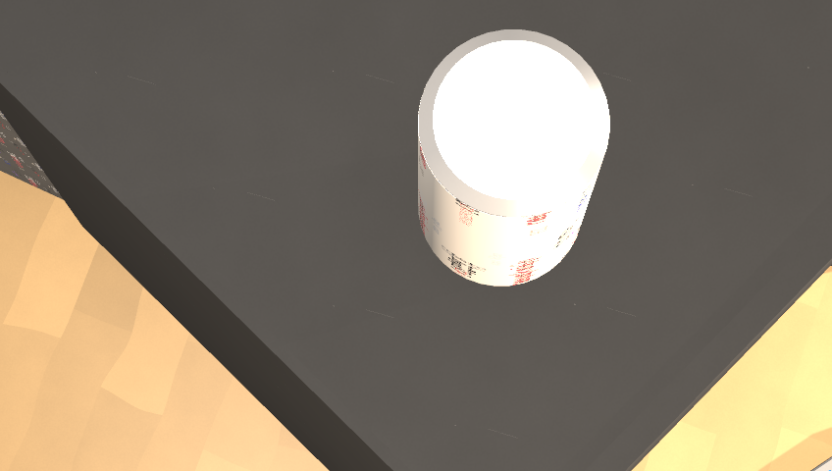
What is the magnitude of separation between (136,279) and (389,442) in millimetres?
415

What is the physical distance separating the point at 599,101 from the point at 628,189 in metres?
0.13

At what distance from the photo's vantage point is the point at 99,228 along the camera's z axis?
3.766 feet

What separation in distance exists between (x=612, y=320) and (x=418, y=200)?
76 mm

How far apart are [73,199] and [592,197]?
1.062 feet

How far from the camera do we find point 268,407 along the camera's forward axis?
1234 mm

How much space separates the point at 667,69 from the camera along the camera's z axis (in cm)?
88.6

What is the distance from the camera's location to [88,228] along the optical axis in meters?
1.23

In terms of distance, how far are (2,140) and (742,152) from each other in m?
0.41

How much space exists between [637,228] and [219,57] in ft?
0.48

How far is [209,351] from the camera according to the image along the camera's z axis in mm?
1260

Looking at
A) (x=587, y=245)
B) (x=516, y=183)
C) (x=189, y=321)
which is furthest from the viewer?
(x=189, y=321)

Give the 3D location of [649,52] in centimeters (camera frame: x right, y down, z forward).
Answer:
(7.6, -6.0, 88.7)

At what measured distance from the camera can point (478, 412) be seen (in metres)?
0.87

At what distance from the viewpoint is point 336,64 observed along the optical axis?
0.89m

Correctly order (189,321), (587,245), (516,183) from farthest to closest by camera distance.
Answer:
(189,321) → (587,245) → (516,183)

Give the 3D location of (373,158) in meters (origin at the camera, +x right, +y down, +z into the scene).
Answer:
(-0.014, -0.025, 0.881)

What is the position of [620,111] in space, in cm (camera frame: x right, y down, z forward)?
(6.7, -4.0, 88.4)

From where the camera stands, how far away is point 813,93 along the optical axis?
0.89 meters

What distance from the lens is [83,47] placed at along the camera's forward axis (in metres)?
0.89

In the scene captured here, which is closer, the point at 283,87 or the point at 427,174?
the point at 427,174

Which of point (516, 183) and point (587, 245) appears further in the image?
point (587, 245)
